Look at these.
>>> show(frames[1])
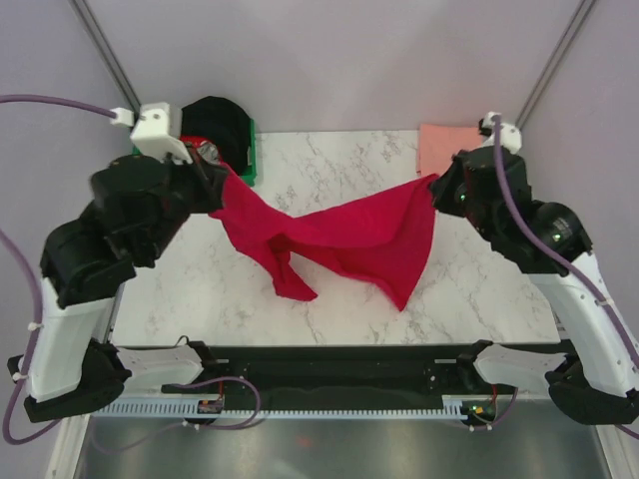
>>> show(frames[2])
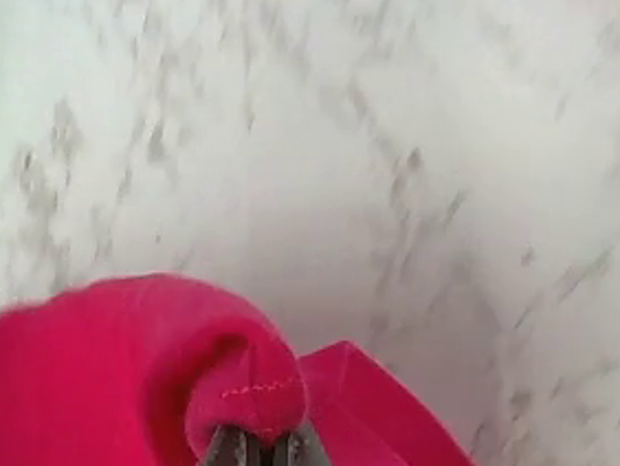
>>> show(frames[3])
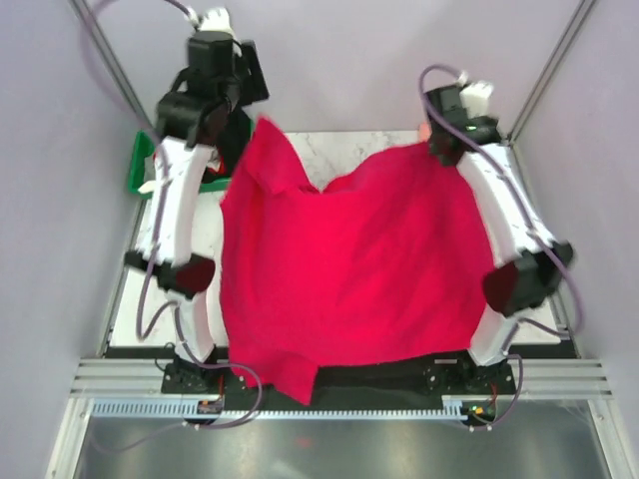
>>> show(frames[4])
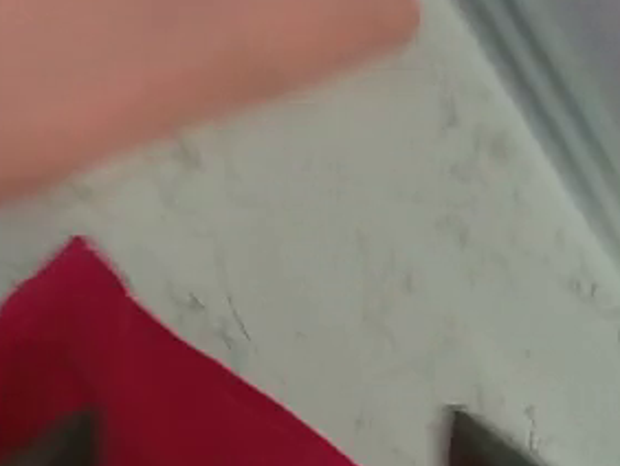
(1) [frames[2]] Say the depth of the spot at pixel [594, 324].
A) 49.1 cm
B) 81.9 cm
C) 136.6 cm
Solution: A
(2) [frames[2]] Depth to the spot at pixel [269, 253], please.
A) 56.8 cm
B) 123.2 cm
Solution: A
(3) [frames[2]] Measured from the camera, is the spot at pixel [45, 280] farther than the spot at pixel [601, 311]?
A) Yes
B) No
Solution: A
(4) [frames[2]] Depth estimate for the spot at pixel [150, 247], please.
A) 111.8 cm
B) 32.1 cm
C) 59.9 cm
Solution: C
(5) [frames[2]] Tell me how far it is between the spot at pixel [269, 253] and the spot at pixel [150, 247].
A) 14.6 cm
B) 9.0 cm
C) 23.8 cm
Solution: B
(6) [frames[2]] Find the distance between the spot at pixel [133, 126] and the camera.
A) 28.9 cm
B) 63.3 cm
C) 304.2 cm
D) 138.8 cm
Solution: B
